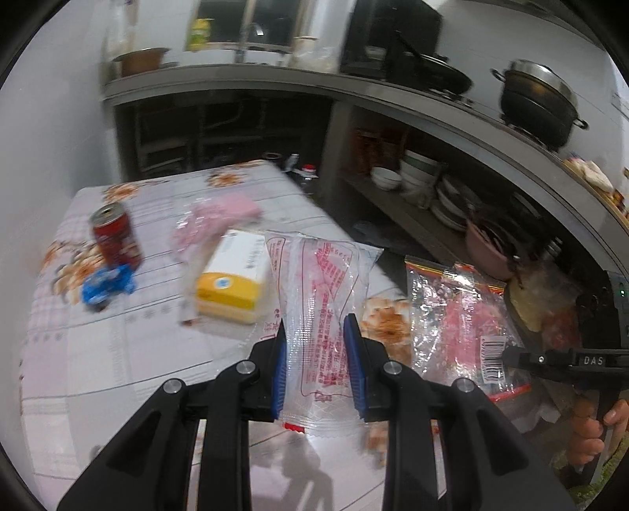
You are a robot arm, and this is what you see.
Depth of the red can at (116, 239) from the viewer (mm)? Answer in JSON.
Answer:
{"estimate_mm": 236}
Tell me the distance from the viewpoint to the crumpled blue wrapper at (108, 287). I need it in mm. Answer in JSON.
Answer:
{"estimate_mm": 234}
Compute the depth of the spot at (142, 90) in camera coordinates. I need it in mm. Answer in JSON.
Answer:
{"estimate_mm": 593}
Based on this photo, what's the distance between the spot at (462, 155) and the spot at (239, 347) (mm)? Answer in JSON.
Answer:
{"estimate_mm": 1170}
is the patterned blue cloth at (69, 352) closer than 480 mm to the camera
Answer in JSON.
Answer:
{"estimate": null}
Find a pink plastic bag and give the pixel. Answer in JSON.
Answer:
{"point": [220, 220]}
